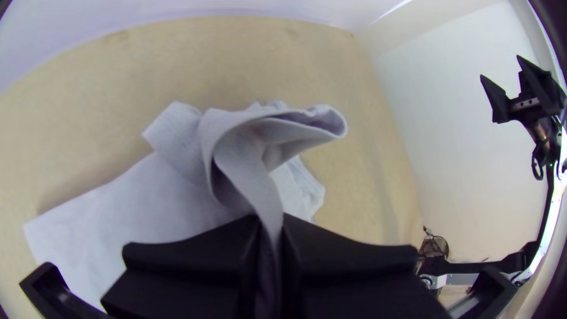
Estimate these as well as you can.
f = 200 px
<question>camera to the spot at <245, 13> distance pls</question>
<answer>Around 28.6 cm.</answer>
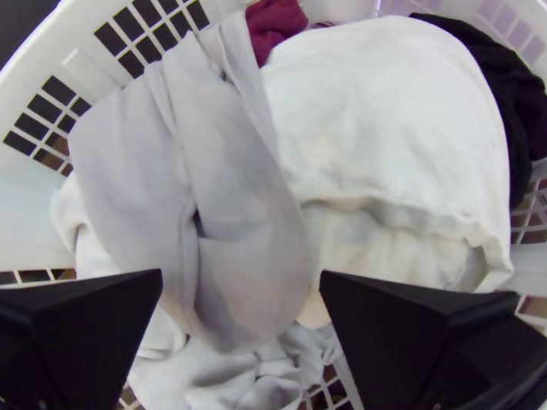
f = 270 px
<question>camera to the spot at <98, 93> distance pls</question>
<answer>Around 19.1 cm.</answer>
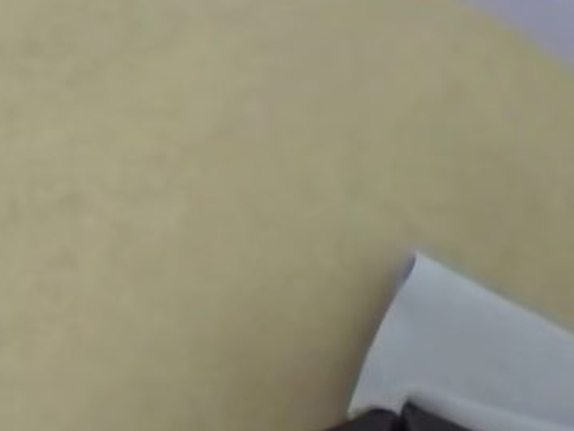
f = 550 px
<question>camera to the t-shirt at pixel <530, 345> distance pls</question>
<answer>Around 20.9 cm.</answer>
